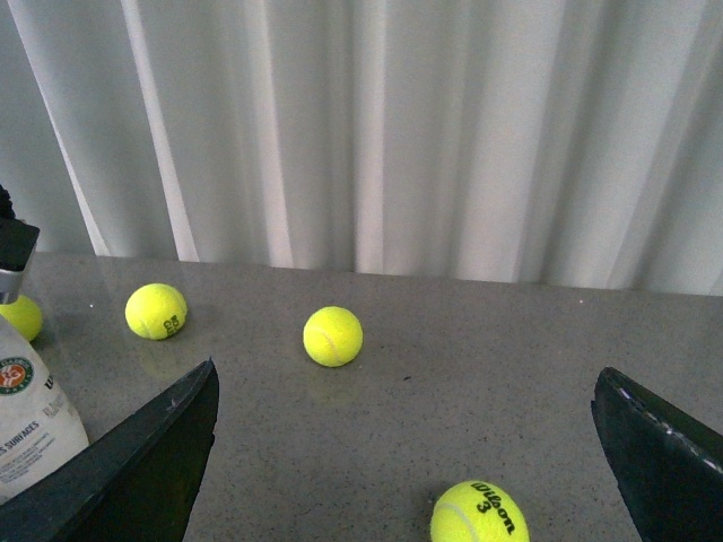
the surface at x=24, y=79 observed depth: 62.4 cm.
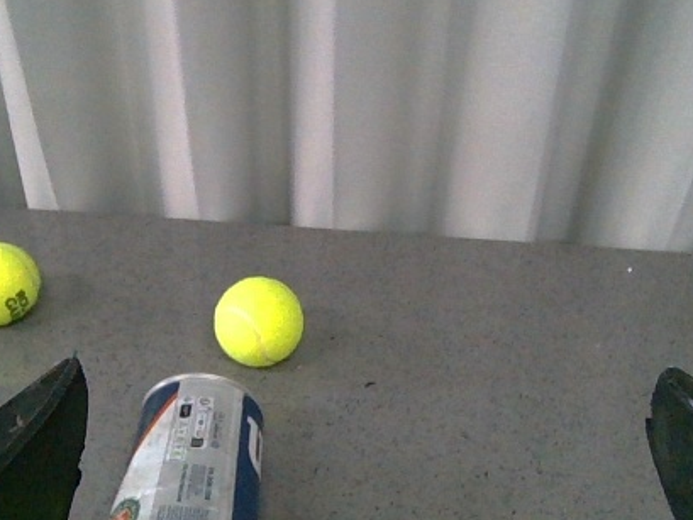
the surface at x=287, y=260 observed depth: 66.1 cm.
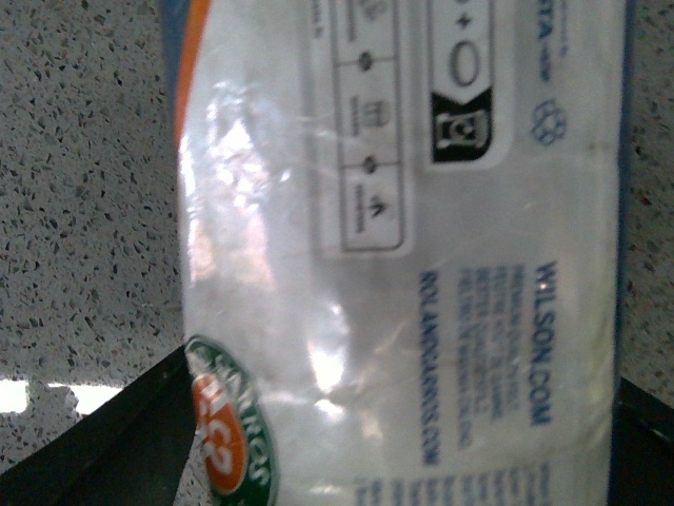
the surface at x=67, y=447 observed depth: 6.3 cm.
